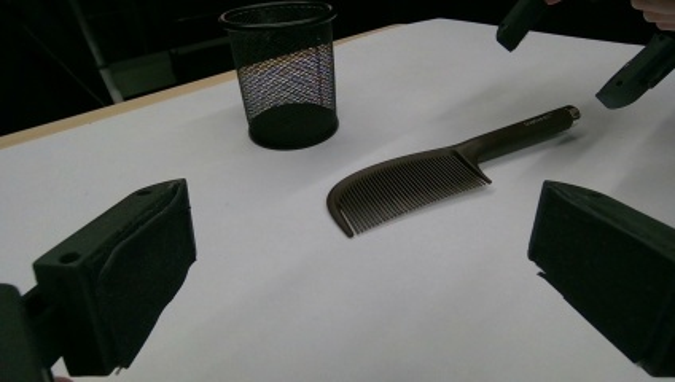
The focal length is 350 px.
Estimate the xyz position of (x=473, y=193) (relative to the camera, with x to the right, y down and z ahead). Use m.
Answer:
(0.094, 0.001, 0.239)

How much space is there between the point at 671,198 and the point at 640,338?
231 millimetres

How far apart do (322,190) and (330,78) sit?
0.322ft

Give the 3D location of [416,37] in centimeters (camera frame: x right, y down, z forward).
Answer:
(13.0, -25.6, 57.2)

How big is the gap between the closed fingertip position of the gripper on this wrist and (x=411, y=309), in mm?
80

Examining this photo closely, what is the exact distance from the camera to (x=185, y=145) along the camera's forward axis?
1.016 feet

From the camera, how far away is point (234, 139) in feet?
1.038

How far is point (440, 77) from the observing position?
0.420 metres

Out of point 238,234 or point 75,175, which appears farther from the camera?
point 75,175

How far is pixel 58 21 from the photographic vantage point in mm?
1314

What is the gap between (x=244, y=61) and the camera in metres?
0.262

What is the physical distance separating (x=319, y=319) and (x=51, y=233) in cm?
18.9

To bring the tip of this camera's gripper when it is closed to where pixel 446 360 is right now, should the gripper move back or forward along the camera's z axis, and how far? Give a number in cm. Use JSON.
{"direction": "forward", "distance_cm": 3.5}

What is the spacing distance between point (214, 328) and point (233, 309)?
0.012 m

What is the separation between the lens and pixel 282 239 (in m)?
0.211

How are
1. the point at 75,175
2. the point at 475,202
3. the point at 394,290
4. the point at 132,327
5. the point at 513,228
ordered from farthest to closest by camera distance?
the point at 75,175, the point at 475,202, the point at 513,228, the point at 394,290, the point at 132,327

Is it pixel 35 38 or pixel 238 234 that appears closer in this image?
pixel 238 234

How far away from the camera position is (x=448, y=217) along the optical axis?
22.0 cm

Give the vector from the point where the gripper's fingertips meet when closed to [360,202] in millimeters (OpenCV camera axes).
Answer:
(6, 0, 119)

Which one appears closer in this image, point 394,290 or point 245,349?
point 245,349

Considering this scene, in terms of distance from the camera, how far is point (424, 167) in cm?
25.3

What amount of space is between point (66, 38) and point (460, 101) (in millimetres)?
1644

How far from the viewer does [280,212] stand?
0.758 feet

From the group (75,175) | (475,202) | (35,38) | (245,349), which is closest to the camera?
(245,349)

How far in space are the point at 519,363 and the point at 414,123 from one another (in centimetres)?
22.7

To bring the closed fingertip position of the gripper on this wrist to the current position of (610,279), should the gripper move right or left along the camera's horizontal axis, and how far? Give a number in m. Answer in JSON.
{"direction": "right", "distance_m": 0.046}

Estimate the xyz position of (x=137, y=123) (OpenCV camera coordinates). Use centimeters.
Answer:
(-20.5, -7.0, 35.2)
